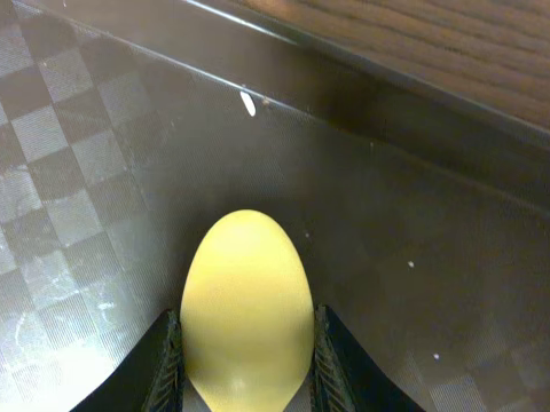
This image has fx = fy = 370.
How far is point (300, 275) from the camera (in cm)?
9.2
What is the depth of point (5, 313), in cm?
9.9
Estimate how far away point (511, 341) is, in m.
0.104
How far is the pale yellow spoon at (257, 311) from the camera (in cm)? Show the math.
Actual size ≈ 3.1 cm
Edge pixels: (181, 311), (312, 311)
Size in the image = 312 - 181 = 131 px
Depth = focal length * actual size / size in the image = 370 * 3.1 / 131 = 8.8 cm
